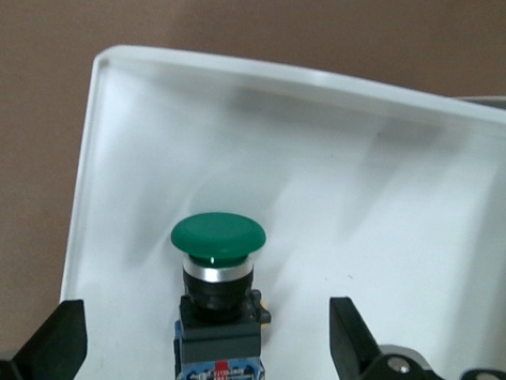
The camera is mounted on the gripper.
How far does the green button lie from the point of view of this shot (centimeters)? 17.0
Guess the length of the green button. Measure in centimeters. 3.9
